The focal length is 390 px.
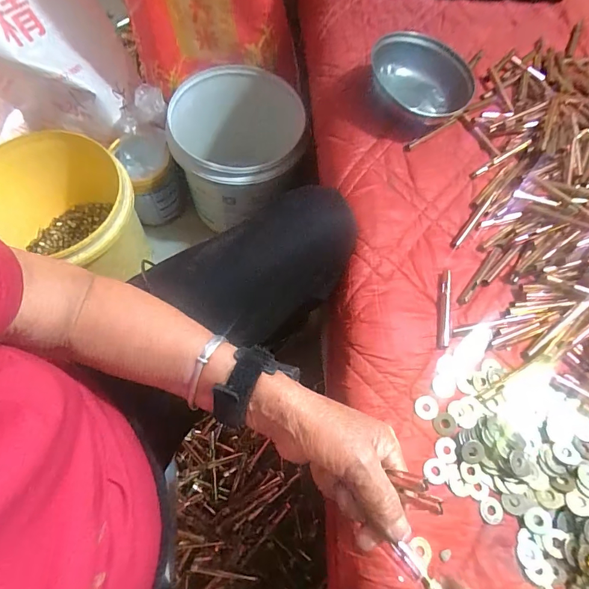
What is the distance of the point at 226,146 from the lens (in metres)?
0.960

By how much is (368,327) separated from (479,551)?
0.725 ft

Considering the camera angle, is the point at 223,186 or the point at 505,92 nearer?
the point at 505,92

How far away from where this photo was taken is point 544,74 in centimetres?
58.9

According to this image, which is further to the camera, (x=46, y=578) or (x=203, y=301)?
(x=203, y=301)

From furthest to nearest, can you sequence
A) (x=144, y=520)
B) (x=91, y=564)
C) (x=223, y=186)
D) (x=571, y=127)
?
(x=223, y=186) → (x=571, y=127) → (x=144, y=520) → (x=91, y=564)

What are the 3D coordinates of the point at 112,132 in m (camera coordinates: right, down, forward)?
(-0.416, -0.369, 0.878)

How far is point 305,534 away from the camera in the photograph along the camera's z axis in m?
0.597

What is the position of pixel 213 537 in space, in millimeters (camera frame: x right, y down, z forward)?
(-121, 362, 581)

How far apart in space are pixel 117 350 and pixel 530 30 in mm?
788

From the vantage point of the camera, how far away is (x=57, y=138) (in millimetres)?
734

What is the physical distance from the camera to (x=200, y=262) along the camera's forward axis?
0.431 meters

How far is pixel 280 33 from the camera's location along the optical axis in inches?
32.09

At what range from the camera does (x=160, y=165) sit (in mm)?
862

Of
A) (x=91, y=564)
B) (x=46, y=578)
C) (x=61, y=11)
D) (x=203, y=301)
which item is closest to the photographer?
(x=46, y=578)

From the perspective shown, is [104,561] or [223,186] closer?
[104,561]

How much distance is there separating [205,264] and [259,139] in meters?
0.621

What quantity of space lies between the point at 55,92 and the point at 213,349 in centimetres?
84.8

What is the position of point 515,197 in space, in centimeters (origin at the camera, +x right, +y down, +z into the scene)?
(27.4, -12.0, 48.8)

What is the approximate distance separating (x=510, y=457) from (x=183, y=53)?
891mm

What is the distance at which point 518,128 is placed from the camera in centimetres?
53.4

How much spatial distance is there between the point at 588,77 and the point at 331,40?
0.400 m

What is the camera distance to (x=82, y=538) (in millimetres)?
260
